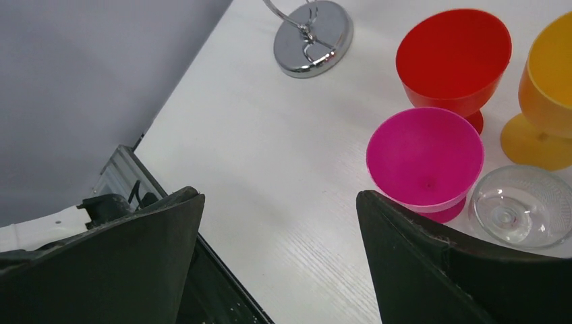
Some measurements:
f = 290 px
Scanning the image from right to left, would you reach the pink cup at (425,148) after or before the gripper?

before

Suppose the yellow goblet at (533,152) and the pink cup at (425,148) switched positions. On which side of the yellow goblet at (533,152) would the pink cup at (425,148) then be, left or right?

right

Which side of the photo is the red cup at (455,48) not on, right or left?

left

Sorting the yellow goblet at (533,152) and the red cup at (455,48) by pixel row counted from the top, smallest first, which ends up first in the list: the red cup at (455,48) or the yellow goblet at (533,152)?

the red cup

